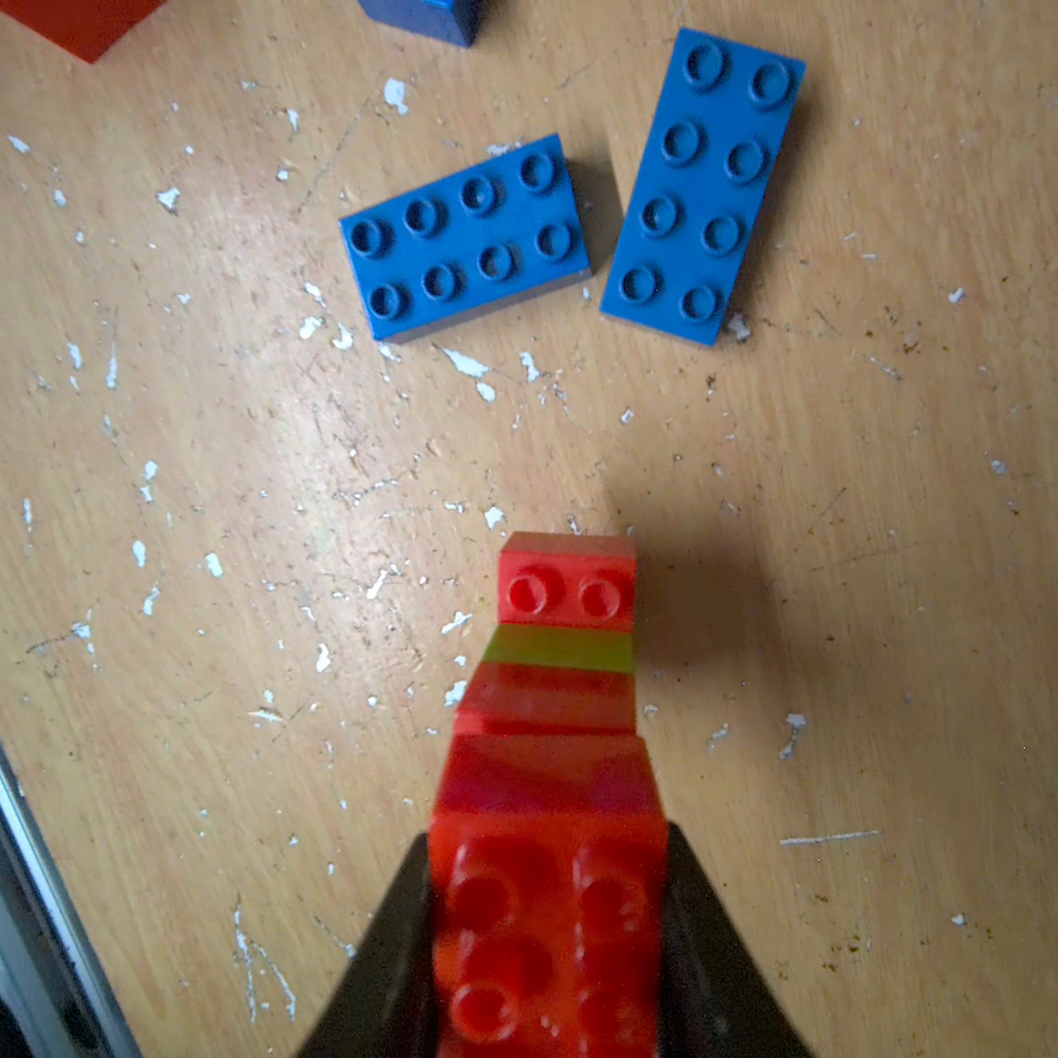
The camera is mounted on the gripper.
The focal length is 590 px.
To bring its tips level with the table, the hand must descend 10.4 cm.
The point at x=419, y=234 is 2.3 cm above the table.
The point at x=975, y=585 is 0.0 cm above the table.
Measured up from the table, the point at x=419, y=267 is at 2.0 cm.
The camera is 18.4 cm above the table.
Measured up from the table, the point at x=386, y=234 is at 2.0 cm.
